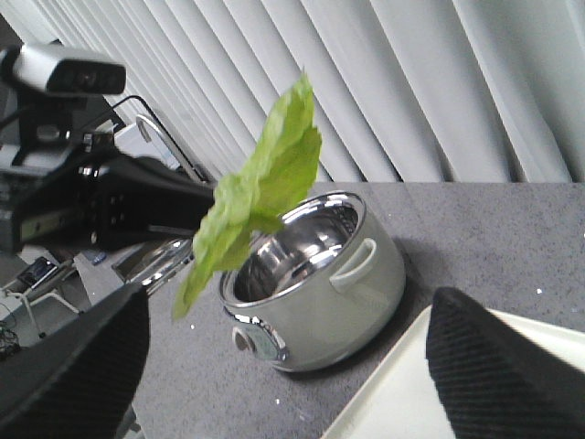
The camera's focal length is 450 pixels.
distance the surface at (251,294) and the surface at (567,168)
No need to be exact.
roughly 48 centimeters
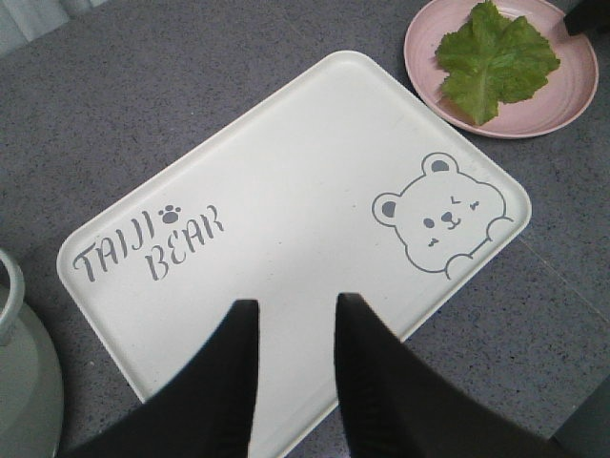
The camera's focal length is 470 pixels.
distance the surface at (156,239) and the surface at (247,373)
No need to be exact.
roughly 37 centimeters
